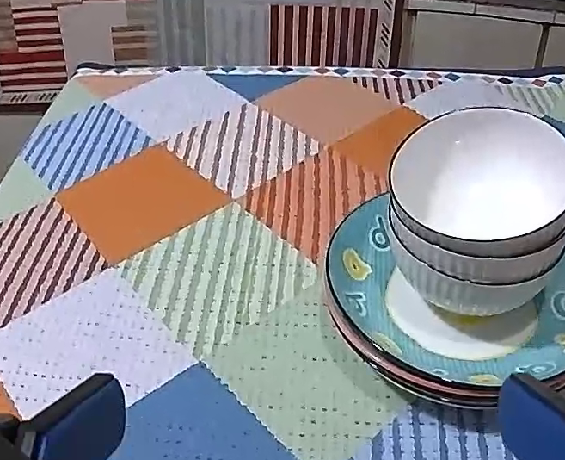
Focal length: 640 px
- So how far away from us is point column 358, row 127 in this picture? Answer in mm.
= 654
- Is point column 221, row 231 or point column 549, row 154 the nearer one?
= point column 549, row 154
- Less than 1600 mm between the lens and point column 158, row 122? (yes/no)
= yes
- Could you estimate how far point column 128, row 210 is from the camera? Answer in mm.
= 549
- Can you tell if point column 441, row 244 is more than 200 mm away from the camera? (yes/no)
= yes
